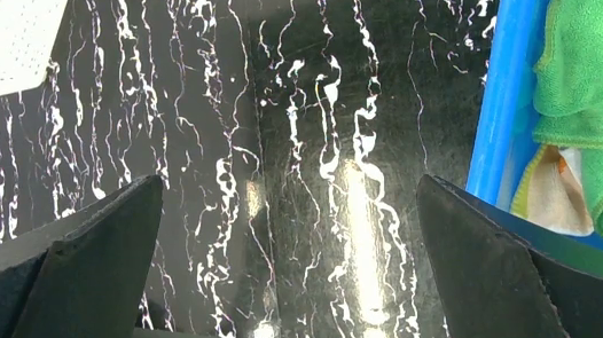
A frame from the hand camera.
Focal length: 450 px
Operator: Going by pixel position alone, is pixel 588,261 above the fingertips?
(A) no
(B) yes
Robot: A
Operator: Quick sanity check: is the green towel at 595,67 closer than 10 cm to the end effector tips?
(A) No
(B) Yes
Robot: A
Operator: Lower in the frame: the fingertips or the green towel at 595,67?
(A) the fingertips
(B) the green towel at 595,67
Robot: A
